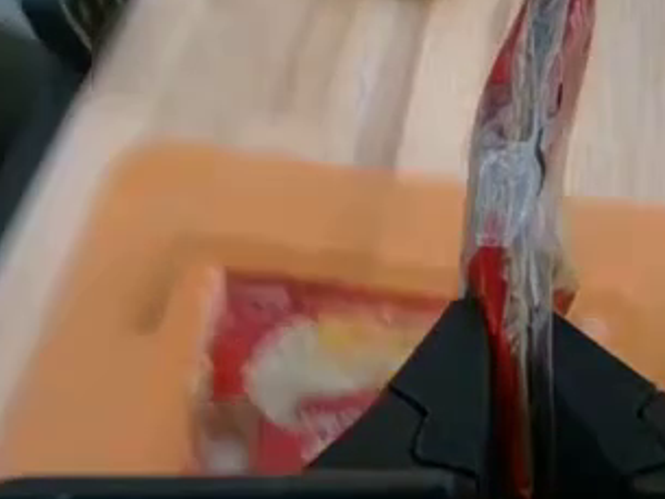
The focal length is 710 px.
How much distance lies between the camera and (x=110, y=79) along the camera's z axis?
1.382ft

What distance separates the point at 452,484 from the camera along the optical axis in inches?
1.43

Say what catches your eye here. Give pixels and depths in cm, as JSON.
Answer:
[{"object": "red snack packet", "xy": [520, 75], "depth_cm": 9.2}]

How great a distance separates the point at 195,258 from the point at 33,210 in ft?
0.311

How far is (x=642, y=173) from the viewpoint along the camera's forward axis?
35.6cm

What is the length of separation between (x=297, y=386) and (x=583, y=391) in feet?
0.734

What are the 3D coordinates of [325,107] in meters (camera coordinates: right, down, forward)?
(-0.003, -0.080, 0.396)

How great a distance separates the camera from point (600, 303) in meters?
0.318

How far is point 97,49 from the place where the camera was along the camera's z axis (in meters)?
0.421

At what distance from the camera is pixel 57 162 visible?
0.399 metres

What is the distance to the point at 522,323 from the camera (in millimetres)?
87

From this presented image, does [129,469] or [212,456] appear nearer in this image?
[212,456]

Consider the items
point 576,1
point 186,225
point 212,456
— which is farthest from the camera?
point 186,225

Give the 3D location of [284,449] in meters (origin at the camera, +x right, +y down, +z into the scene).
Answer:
(-0.017, 0.076, 0.276)

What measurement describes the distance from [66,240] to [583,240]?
255mm

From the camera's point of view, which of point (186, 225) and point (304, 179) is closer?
point (304, 179)

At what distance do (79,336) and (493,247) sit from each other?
281mm

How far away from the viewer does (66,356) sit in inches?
13.00
